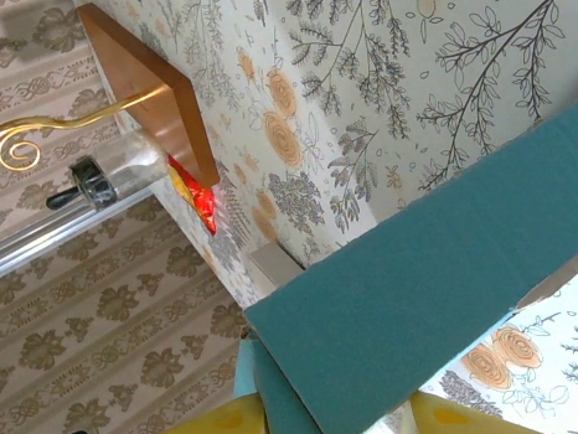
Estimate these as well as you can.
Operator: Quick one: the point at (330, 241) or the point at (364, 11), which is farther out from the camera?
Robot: The point at (330, 241) is deeper.
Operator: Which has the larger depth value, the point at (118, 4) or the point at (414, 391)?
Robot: That would be the point at (118, 4).
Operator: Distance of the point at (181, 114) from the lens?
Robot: Looks like 0.439 meters.
